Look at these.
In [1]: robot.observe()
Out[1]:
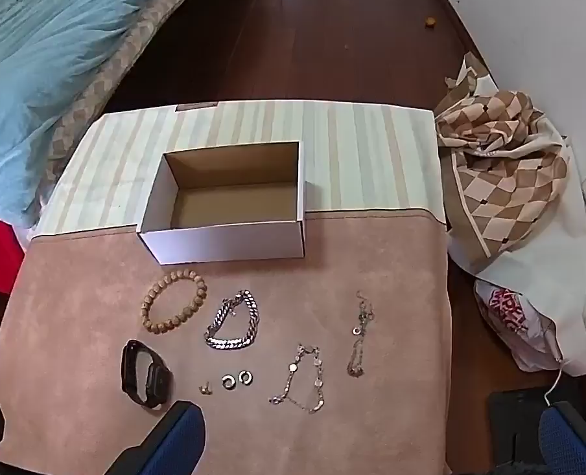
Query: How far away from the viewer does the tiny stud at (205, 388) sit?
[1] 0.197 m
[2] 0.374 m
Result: 2
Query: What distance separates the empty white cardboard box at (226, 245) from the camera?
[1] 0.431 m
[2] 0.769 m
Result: 1
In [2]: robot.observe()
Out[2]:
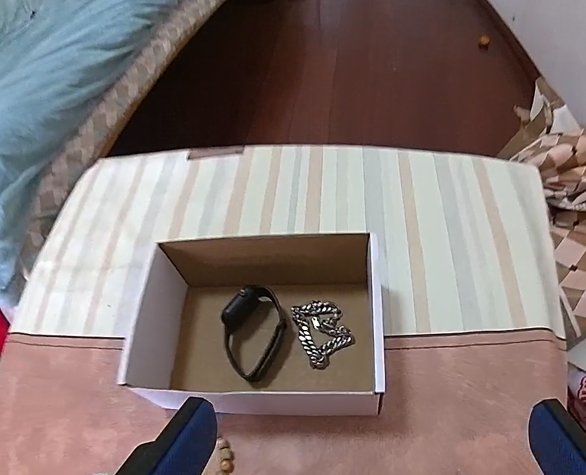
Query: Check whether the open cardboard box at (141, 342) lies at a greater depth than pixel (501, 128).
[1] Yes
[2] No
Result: 2
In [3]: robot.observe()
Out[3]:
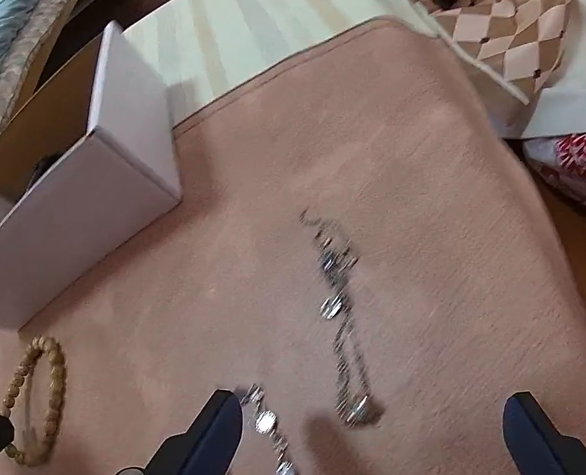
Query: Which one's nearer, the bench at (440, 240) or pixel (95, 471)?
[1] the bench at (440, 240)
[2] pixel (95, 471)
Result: 1
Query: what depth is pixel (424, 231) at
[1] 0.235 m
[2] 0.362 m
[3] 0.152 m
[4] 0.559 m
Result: 3
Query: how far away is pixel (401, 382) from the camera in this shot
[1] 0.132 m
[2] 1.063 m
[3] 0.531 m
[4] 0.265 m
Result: 1
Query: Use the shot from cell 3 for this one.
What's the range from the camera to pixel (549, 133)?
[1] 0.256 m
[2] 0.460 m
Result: 2
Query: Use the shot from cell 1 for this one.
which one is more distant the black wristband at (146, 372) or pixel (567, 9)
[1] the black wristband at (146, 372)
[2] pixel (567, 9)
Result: 2
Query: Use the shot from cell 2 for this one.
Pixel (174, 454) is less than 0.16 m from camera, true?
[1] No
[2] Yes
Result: 2
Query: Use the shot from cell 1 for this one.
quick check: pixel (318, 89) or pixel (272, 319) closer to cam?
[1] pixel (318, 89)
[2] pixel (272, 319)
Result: 2
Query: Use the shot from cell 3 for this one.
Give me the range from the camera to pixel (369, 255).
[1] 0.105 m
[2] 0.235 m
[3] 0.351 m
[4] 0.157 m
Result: 4
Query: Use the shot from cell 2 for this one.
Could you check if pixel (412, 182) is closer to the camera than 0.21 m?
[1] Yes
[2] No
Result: 2
